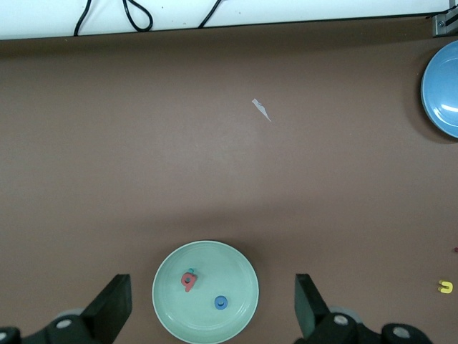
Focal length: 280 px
- For alignment with the green plate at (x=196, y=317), how much vertical motion in the tool frame does the gripper need, in inches? Leave out the unit. Use signs: + is up.
= -9.7
- what sideways move puts the gripper in line with the green plate, in inches? Leave out the unit. Positive means right.
= -2.3
- How much more must the gripper move forward for its fingers to be level with the green plate, in inches? Leave out the unit.
= 13.8
